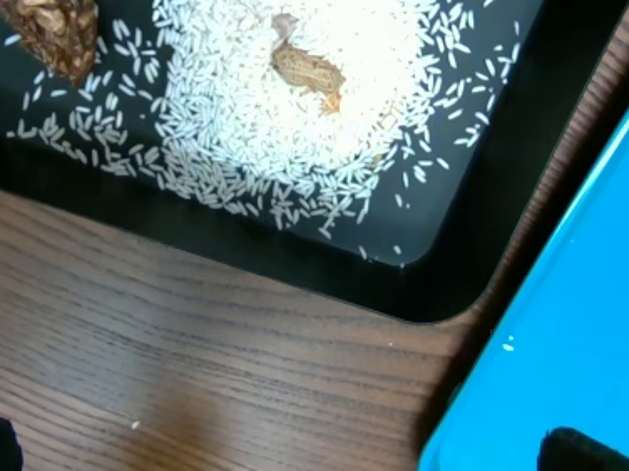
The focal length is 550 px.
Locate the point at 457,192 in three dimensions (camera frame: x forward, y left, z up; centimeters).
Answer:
(23.6, -6.0, 1.8)

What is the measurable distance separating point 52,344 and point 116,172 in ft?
0.292

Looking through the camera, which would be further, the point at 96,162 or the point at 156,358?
the point at 156,358

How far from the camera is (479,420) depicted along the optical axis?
271 mm

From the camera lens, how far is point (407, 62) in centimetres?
21.9

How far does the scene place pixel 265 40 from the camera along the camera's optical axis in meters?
0.209

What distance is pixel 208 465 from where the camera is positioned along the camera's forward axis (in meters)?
0.268

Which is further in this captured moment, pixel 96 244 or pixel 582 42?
pixel 96 244

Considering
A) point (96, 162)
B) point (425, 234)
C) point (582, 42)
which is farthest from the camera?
point (425, 234)

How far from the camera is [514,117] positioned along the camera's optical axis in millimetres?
219

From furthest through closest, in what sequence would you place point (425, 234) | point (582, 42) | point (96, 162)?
point (425, 234), point (96, 162), point (582, 42)

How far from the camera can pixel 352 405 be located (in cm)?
26.5

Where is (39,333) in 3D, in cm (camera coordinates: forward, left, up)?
(24.0, 12.6, -4.5)

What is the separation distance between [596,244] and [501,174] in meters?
0.068

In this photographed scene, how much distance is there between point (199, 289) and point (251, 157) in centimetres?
6.4

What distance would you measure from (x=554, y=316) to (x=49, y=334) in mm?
234

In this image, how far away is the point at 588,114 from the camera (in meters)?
0.236

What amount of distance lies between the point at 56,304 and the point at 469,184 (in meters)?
0.189

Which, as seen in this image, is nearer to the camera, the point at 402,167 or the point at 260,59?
the point at 260,59

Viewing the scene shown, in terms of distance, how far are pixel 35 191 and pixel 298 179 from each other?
10.1cm

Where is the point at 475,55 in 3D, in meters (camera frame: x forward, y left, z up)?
(0.221, -0.063, 0.071)

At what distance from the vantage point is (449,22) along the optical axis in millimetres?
217

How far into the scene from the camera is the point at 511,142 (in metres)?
0.218
